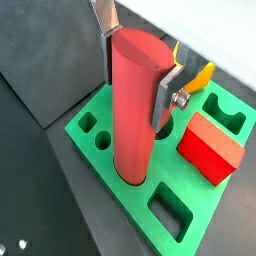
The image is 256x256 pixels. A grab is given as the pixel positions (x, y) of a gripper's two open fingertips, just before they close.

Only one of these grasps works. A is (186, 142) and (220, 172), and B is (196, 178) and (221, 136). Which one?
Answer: B

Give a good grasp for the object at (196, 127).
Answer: [[174, 132], [235, 185]]

